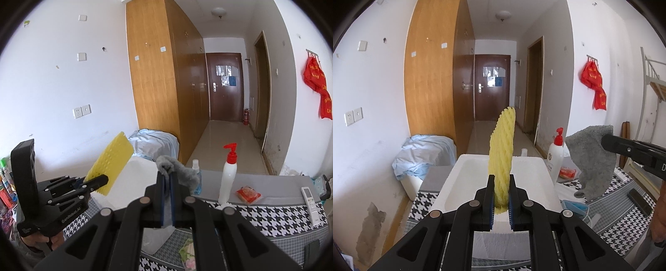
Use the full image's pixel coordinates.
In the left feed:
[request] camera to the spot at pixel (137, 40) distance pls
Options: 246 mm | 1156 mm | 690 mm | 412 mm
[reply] 1156 mm
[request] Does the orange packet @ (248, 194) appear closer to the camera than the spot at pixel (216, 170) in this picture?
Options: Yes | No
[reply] Yes
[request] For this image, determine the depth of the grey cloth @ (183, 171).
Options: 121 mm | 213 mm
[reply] 121 mm
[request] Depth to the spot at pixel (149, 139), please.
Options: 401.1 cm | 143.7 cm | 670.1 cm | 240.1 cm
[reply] 143.7 cm
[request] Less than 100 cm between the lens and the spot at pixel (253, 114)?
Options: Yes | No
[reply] No
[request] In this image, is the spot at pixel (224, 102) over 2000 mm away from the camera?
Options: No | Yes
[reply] Yes
